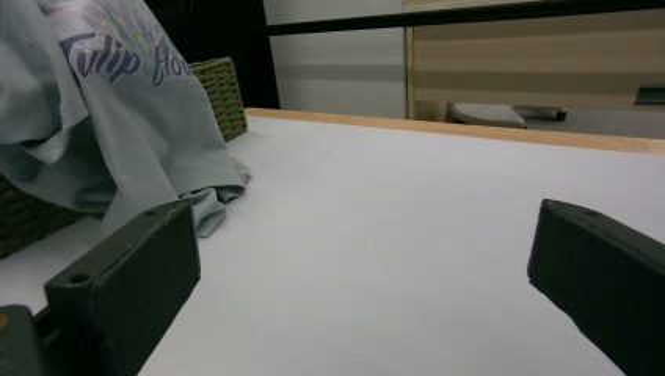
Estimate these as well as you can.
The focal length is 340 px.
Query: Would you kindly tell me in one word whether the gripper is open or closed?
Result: Open
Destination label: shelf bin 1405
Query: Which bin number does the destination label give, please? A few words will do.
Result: Shelf bin 1405
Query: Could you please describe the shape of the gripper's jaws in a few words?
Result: Blocky, with angled edges
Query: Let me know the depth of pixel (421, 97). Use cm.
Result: 157.4
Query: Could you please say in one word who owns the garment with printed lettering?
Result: Unknown
